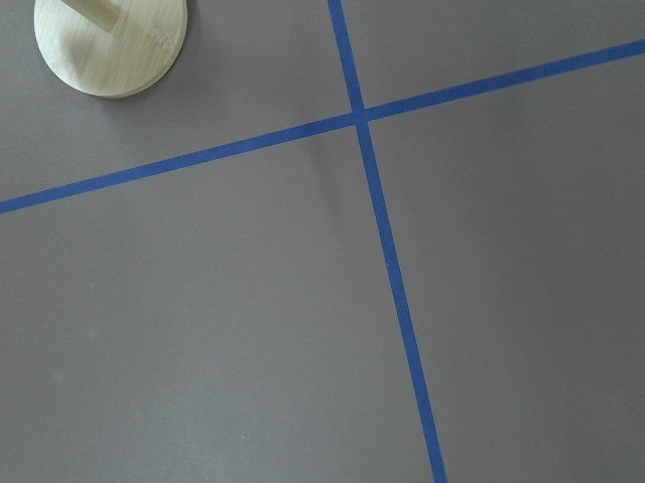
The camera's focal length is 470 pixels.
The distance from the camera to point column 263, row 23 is 0.37 metres.
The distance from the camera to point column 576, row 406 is 0.36 metres.
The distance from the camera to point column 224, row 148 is 0.38 metres.
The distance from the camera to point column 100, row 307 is 0.40 metres.
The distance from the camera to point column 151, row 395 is 0.40 metres.
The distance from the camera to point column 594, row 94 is 0.35 metres.
